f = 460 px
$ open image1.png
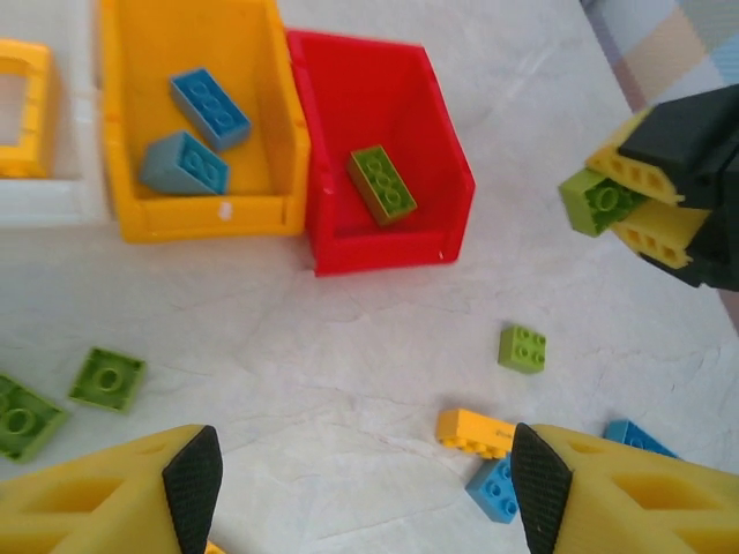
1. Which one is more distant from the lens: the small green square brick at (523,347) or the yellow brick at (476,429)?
small green square brick
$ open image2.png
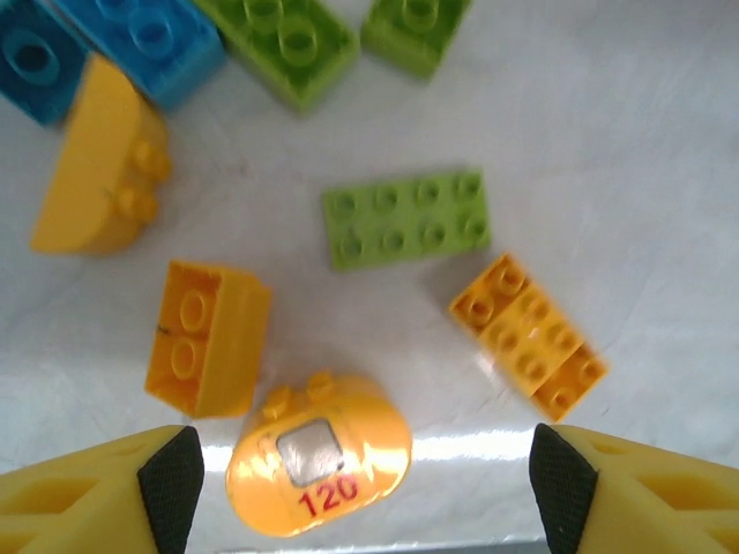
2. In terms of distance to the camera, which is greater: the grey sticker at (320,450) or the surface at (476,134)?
surface at (476,134)
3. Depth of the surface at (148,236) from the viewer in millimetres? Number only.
171
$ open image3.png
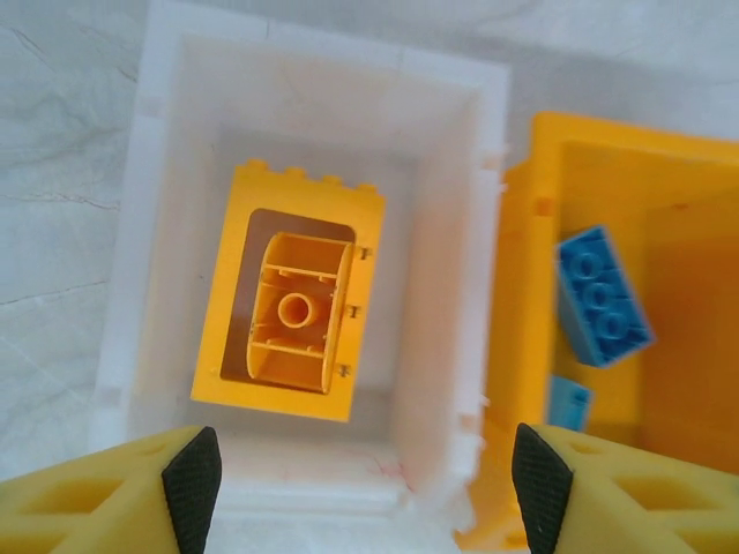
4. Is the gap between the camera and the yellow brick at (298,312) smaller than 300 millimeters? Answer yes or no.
Yes.
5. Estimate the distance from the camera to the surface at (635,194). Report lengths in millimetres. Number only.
207
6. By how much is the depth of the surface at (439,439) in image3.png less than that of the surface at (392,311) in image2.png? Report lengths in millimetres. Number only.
26
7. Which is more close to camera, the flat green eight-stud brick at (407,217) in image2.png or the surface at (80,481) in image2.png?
surface at (80,481) in image2.png
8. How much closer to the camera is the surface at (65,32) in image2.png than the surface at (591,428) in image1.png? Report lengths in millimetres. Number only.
240
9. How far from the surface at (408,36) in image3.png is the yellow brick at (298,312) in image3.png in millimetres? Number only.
157
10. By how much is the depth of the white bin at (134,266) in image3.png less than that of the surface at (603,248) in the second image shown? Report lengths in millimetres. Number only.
58
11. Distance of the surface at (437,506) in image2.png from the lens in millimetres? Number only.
187
